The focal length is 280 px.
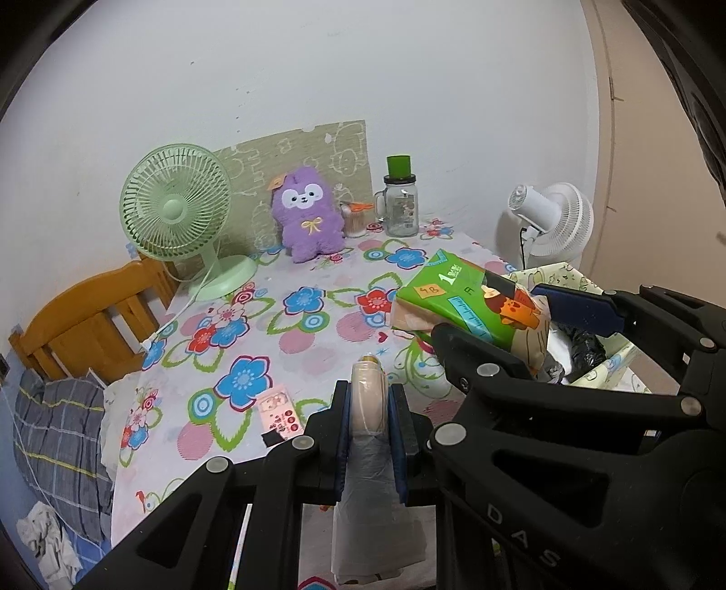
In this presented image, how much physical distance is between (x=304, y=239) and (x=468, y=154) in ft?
1.794

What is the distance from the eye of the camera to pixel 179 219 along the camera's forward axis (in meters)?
0.371

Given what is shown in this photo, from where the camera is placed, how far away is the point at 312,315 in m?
0.432

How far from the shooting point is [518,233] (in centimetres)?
90.5

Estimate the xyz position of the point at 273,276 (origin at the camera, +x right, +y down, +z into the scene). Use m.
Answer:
(-0.192, -0.085, 0.556)

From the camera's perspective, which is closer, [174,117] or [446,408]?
[446,408]

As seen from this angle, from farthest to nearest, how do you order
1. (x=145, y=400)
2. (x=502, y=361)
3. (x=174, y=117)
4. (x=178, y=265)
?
1. (x=178, y=265)
2. (x=174, y=117)
3. (x=145, y=400)
4. (x=502, y=361)

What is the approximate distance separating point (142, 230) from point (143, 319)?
15.52 inches

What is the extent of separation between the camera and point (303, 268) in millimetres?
560

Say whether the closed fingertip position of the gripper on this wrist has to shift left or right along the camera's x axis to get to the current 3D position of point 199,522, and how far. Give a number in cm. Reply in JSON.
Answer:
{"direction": "left", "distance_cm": 3.8}

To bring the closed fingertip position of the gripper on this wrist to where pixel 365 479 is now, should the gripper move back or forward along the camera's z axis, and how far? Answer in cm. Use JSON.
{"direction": "back", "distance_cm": 4.2}

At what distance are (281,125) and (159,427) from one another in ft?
2.121

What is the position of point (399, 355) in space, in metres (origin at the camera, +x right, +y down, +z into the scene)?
(0.042, 0.048, 0.347)

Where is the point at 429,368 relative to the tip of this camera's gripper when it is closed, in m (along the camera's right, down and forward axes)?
(0.075, 0.026, 0.194)

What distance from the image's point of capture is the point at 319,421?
0.297 ft

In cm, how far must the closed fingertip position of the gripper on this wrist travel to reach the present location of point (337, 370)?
21.5

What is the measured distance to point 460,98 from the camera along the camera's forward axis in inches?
22.54

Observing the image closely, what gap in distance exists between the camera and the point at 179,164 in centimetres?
33.1

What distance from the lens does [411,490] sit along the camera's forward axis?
0.203ft

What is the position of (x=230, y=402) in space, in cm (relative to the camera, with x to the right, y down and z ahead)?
(-17.1, 10.7, 31.1)

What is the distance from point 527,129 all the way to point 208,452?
1142 millimetres

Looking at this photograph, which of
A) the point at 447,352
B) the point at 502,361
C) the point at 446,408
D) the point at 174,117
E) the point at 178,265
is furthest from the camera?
the point at 178,265

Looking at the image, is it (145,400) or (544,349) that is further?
(145,400)

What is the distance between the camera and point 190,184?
0.357 meters

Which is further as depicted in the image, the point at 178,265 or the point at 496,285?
the point at 178,265

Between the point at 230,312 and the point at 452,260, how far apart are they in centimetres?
44.4

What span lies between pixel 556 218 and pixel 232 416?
3.014 feet
